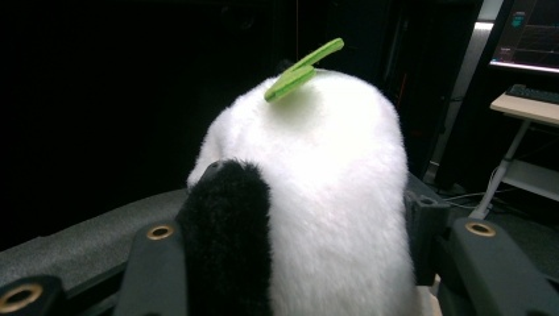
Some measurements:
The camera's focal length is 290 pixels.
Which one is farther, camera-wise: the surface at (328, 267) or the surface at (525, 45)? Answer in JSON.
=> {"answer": "surface at (525, 45)"}
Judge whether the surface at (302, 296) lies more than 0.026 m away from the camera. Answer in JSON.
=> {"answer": true}
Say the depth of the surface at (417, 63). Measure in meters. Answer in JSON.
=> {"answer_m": 1.7}
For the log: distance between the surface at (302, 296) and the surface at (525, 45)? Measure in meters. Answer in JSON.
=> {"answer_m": 1.8}
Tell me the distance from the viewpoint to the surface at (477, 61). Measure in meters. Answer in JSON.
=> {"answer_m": 1.6}
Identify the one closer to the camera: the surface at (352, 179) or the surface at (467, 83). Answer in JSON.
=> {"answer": "surface at (352, 179)"}
